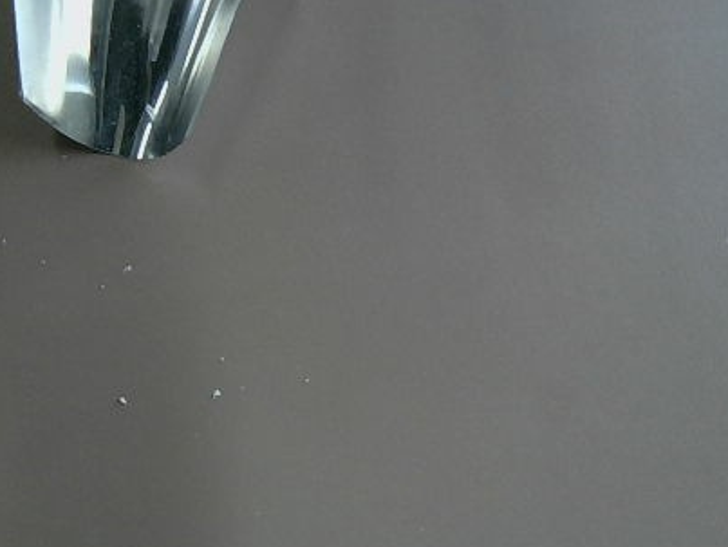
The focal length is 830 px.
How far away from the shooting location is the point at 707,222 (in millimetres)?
345

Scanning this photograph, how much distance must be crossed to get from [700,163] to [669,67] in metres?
0.04

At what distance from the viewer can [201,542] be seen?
352 mm

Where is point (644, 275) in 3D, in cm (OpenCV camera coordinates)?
(11.6, 0.1, 34.6)

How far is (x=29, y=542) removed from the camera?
0.35 meters

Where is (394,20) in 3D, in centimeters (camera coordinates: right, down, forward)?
(1.3, -10.5, 34.5)

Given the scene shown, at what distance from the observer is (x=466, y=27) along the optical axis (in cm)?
34.5

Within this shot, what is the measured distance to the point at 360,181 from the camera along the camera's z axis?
347 mm

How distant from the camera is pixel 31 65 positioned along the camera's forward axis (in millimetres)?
325

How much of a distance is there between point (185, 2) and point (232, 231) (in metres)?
0.09

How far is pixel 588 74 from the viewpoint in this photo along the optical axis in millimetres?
344

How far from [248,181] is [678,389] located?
0.20 meters

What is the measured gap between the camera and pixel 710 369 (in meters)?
0.35

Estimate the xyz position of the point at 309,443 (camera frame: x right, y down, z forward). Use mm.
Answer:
(-23, 71, 350)

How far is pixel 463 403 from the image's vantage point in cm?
34.8

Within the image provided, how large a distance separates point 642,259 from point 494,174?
0.232ft

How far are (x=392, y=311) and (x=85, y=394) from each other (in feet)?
0.44

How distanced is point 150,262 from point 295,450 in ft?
0.33

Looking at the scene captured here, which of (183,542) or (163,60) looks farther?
(183,542)
